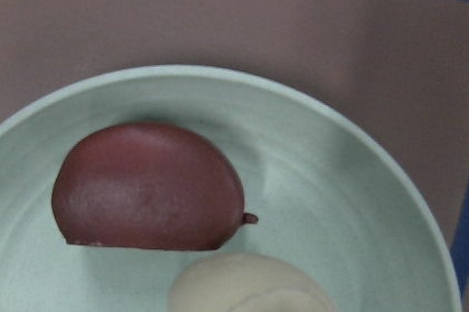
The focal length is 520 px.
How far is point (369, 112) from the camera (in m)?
0.20
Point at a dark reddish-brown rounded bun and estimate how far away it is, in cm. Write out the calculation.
Position in the image: (138, 185)
Edges: (56, 180), (241, 190)
Apparent span = sqrt((241 - 56)^2 + (190 - 180)^2) = 185 px
Physical span ≈ 6.0 cm
Distance = focal length * physical span / apparent span = 520 * 6.0 / 185 = 16.9 cm
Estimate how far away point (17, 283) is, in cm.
19.9
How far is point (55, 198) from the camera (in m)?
0.16
